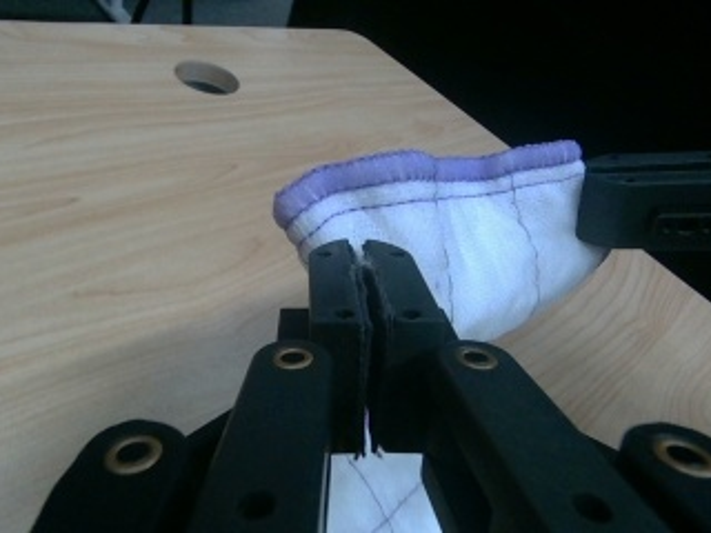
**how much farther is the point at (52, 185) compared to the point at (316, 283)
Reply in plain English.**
From the viewpoint, the point at (52, 185) is farther than the point at (316, 283) by approximately 145 millimetres.

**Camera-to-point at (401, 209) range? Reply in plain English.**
The point at (401, 209) has a depth from the camera of 107 millimetres.

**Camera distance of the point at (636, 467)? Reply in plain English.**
From where the picture was taken, the point at (636, 467) is about 58 millimetres away.

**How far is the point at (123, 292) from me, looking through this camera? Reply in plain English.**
The point at (123, 292) lies at roughly 205 millimetres from the camera.

